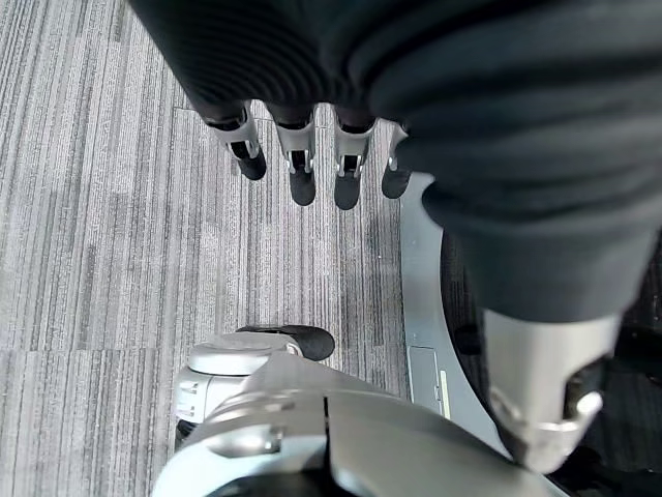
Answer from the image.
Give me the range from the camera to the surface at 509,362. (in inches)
2.7

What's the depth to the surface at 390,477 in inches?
2.8

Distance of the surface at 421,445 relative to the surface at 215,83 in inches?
4.3

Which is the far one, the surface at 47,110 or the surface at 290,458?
surface at 47,110

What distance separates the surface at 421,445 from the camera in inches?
3.3

